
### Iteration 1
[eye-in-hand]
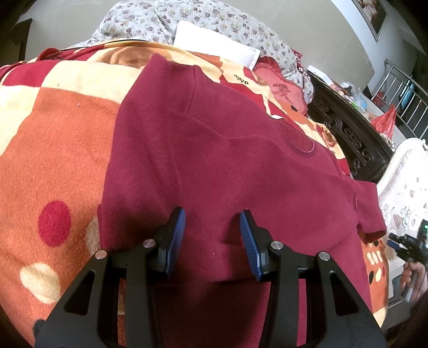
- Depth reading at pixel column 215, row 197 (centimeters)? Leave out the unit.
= 12
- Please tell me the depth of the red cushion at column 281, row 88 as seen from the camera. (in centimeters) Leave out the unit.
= 70
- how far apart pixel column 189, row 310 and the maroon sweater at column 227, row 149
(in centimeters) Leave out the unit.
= 12
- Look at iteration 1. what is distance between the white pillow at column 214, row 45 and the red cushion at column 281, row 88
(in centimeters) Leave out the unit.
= 39
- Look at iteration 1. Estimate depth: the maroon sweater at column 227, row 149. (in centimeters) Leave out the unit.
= 14

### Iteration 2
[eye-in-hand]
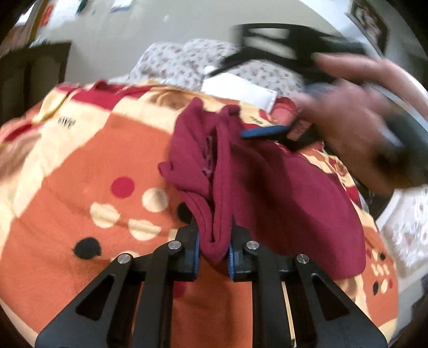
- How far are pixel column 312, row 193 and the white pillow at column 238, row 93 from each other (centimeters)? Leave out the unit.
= 68
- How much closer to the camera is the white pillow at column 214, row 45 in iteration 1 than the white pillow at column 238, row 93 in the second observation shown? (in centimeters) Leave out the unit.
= 20
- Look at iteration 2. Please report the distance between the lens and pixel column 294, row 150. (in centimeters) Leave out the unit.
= 18
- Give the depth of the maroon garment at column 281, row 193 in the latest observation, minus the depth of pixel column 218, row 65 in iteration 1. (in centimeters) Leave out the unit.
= -15
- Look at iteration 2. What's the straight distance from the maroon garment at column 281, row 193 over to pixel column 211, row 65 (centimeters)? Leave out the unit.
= 83
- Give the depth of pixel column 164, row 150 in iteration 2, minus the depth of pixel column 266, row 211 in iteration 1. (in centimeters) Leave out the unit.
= 9
